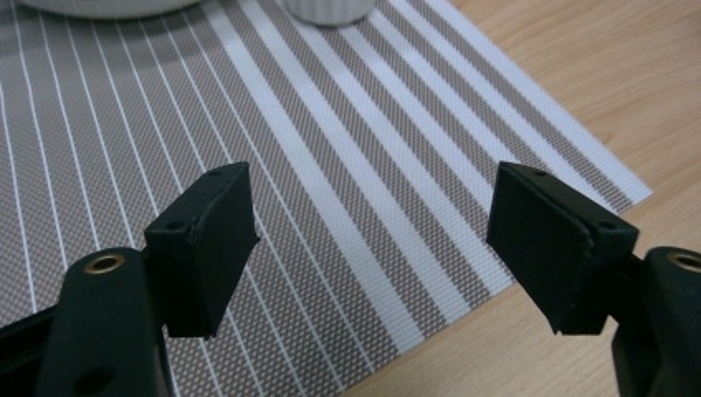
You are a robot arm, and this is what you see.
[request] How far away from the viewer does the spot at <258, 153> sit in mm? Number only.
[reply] 177
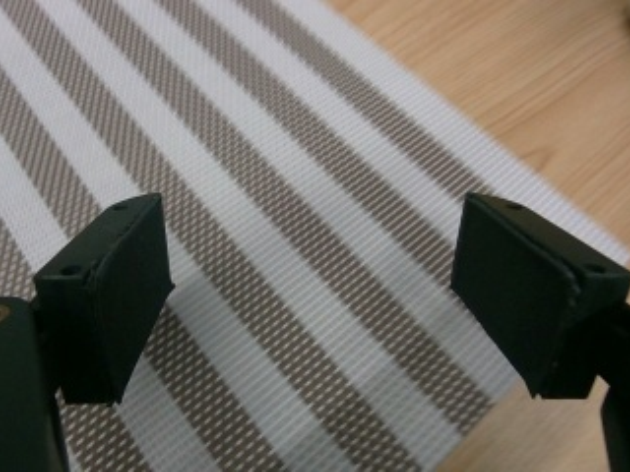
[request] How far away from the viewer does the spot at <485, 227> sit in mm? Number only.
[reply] 91
